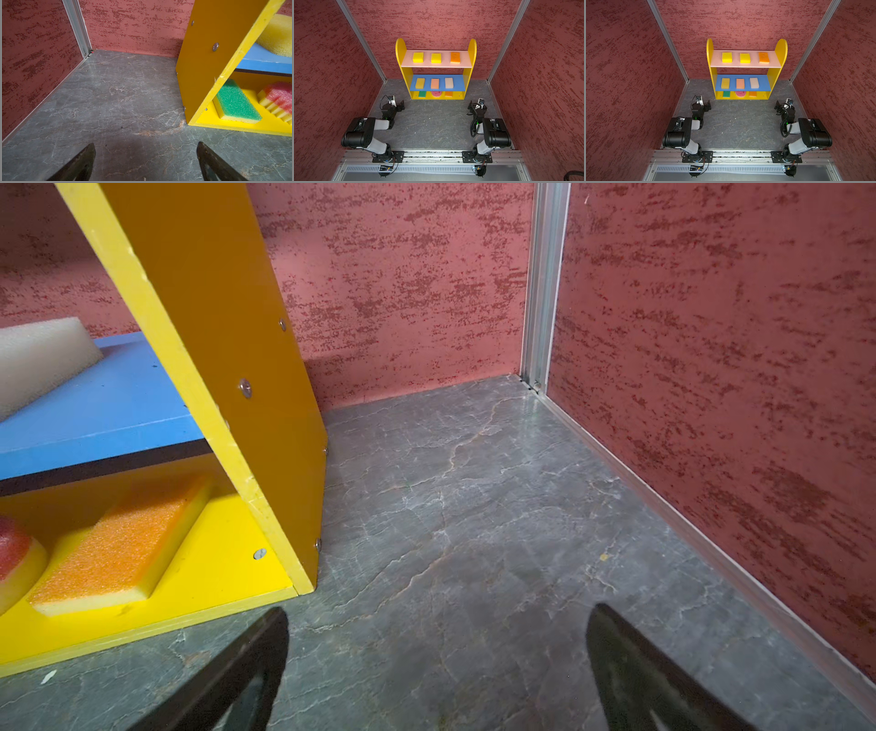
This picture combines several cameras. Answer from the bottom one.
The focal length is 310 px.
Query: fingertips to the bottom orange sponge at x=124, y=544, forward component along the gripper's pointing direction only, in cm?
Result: 12.1 centimetres.
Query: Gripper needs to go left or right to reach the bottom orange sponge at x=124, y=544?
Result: Left for the bottom orange sponge at x=124, y=544.
